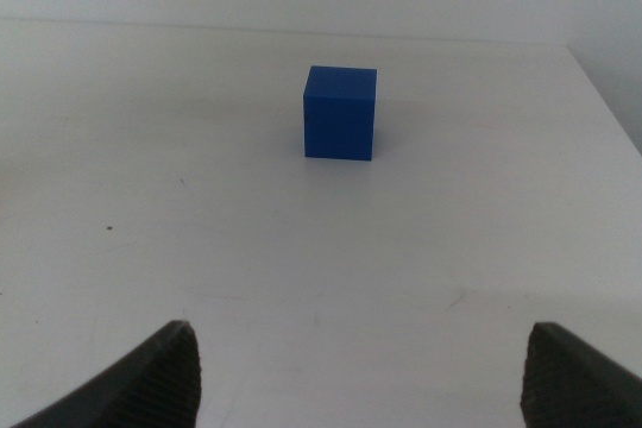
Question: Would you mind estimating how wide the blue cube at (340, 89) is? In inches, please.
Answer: 2.0 inches, roughly.

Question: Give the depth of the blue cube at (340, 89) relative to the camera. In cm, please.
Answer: That's 39.1 centimeters.

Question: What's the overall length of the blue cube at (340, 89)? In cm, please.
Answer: 7.1 centimeters or so.

